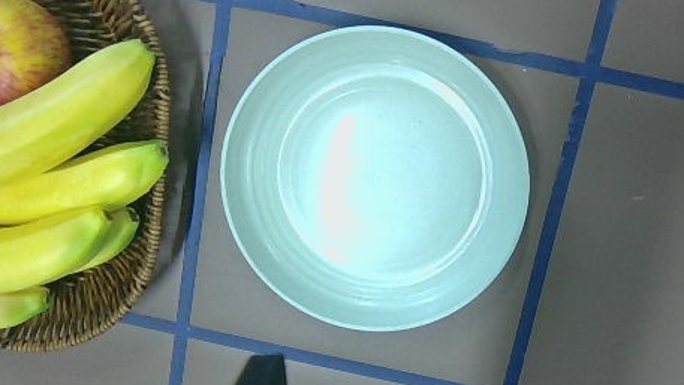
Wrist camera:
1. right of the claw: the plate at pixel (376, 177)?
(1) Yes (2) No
2
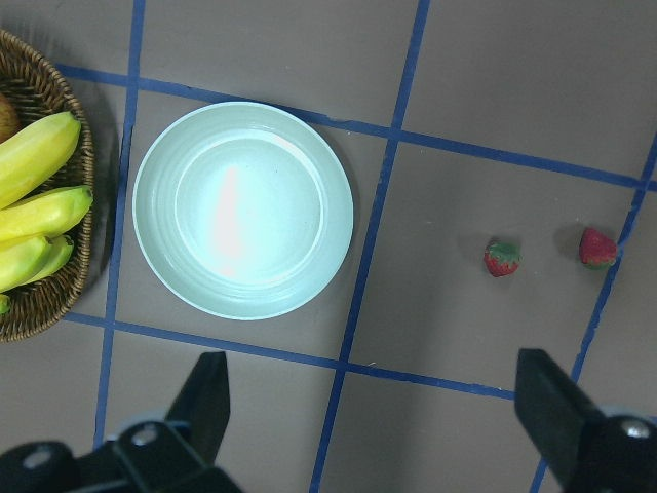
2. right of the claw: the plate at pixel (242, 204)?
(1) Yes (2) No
2
